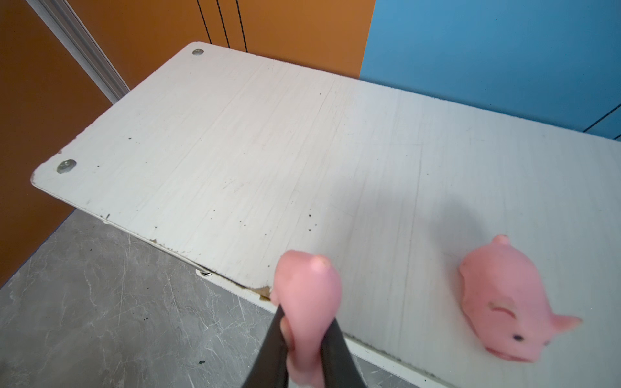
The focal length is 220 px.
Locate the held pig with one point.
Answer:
[306,295]

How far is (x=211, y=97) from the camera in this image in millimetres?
202

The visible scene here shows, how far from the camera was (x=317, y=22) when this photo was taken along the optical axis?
0.312 meters

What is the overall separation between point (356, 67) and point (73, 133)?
675mm

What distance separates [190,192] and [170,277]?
0.403 m

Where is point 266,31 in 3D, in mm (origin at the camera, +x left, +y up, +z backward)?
(59, 234, -347)

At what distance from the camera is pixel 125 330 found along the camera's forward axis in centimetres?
40.8

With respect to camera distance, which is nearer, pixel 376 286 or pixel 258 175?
pixel 376 286

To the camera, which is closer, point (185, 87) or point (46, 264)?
point (185, 87)

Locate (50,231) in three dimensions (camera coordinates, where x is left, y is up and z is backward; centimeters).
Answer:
(58.9, -9.5, -50.6)

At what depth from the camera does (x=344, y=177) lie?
156 millimetres

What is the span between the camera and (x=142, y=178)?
155 mm

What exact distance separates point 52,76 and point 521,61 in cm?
84.2

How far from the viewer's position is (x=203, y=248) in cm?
13.0

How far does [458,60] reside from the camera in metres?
0.290

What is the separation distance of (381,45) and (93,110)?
69.9cm

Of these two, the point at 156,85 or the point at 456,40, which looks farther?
the point at 456,40

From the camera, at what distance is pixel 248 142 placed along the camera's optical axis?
17.3 cm
